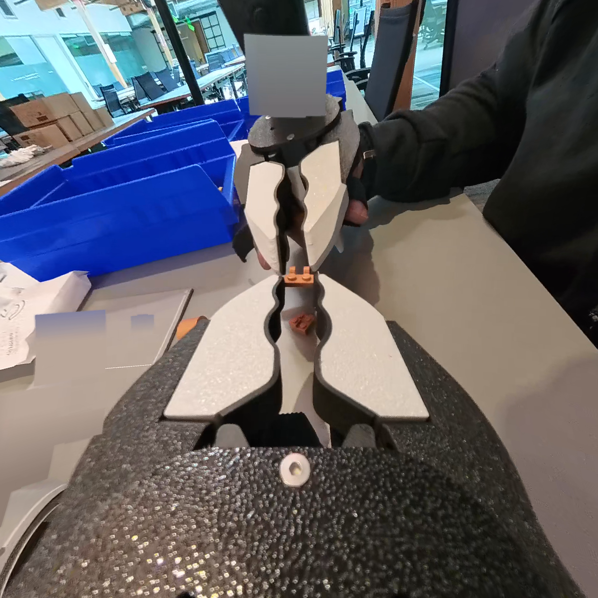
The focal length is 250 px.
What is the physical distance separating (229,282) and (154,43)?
7454mm

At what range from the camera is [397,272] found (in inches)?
9.45

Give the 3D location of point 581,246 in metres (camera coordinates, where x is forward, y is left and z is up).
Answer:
(0.178, -0.201, 0.037)

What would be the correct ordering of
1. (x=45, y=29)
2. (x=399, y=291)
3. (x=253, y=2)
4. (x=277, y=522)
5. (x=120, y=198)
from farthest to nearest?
(x=45, y=29) → (x=120, y=198) → (x=399, y=291) → (x=253, y=2) → (x=277, y=522)

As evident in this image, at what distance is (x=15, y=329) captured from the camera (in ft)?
0.83

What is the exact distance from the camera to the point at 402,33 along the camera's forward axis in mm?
679

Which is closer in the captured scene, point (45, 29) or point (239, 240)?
point (239, 240)

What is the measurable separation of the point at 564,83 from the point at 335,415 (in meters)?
0.30

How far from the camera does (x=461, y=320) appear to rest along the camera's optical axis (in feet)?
0.63

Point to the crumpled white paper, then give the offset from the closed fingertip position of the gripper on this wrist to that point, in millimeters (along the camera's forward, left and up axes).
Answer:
(19, 323), offset (112, 282, -36)

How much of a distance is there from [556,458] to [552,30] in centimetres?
30.7

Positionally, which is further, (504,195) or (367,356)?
(504,195)

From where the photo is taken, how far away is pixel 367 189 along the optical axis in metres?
0.28

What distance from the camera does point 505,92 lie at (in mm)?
266

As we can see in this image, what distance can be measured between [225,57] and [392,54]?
574.9 cm

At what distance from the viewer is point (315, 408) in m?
0.08

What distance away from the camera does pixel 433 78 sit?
11.411 feet

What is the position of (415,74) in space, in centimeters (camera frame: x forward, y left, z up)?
(366.9, -171.0, 328.6)
